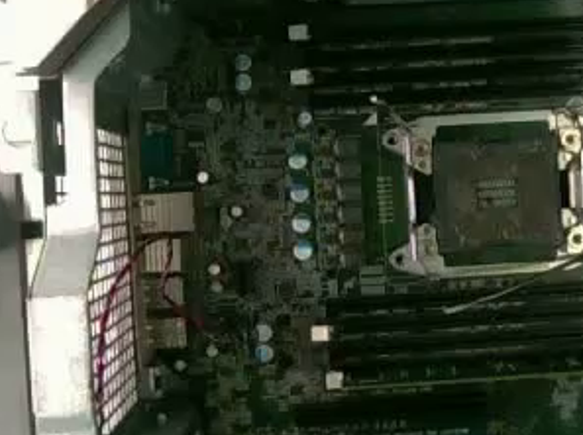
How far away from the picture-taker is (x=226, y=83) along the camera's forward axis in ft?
1.184

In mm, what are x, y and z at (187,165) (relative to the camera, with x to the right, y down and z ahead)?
(-48, -24, 363)

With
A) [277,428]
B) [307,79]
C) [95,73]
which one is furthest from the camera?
[277,428]

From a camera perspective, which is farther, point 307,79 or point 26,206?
point 26,206

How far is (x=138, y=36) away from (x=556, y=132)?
207 mm

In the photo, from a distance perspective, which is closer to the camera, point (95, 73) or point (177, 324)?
point (95, 73)

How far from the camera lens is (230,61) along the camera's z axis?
360mm

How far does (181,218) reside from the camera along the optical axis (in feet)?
1.095

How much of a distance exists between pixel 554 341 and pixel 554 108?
108 millimetres

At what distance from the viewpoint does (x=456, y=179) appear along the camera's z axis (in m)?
0.358

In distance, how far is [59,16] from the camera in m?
0.215

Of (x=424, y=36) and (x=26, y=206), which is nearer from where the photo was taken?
(x=424, y=36)

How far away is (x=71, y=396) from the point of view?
0.216 metres

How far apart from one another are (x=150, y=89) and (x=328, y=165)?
8.9cm

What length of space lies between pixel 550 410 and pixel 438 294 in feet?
0.250

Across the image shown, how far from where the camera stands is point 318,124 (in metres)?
0.360

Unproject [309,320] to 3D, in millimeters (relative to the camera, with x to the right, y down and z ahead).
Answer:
(8, 47, 363)

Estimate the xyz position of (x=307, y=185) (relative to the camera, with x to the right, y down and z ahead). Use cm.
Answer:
(0.7, -1.5, 35.7)

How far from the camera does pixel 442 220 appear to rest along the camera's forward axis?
358 mm

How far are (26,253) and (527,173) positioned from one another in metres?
0.243

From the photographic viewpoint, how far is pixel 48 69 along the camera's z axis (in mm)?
224

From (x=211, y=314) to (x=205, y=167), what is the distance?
0.067 m

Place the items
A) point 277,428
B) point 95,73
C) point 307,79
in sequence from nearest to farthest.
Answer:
point 95,73, point 307,79, point 277,428
